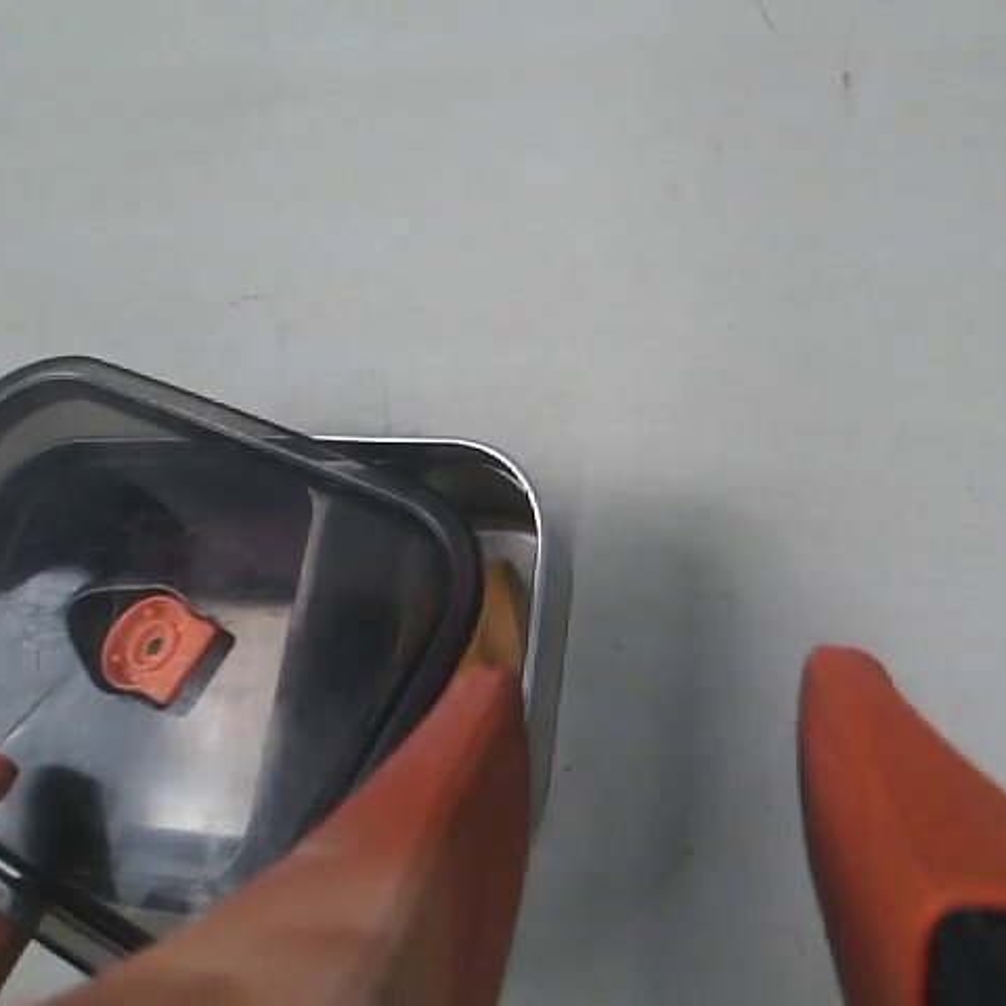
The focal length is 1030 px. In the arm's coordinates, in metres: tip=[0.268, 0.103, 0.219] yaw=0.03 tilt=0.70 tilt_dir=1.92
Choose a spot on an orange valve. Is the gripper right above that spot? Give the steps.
Orange valve: at (160, 640)
Going straight down, the gripper lands at: (829, 771)
Offset right in the image: about -0.203 m
Offset up in the image: about 0.037 m
Image right, in the arm's axes = (cos(yaw), sin(yaw)) = (cos(0.03), sin(0.03)) = (1.000, 0.030)
Image up, in the arm's axes = (-sin(yaw), cos(yaw)) = (-0.030, 1.000)
Move = offset right * image right + offset up * image up = -0.203 * (1.000, 0.030) + 0.037 * (-0.030, 1.000) = (-0.204, 0.031) m
Goal = tip + move = (0.268, 0.103) + (-0.204, 0.031) = (0.064, 0.134) m
Length of the move = sqrt((-0.204)^2 + 0.031^2) = 0.206 m
Lined up (within 0.02 m)? 0.206 >= 0.02, so no
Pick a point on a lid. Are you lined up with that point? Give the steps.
Lid: at (233, 613)
Going straight down, the gripper lands at: (829, 771)
Offset right in the image: about -0.179 m
Offset up in the image: about 0.045 m
Image right, in the arm's axes = (cos(yaw), sin(yaw)) = (cos(0.03), sin(0.03)) = (1.000, 0.030)
Image up, in the arm's axes = (-sin(yaw), cos(yaw)) = (-0.030, 1.000)
Move = offset right * image right + offset up * image up = -0.179 * (1.000, 0.030) + 0.045 * (-0.030, 1.000) = (-0.180, 0.040) m
Goal = tip + move = (0.268, 0.103) + (-0.180, 0.040) = (0.088, 0.143) m
Length of the move = sqrt((-0.180)^2 + 0.040^2) = 0.184 m
Lined up (within 0.02 m)? 0.184 >= 0.02, so no
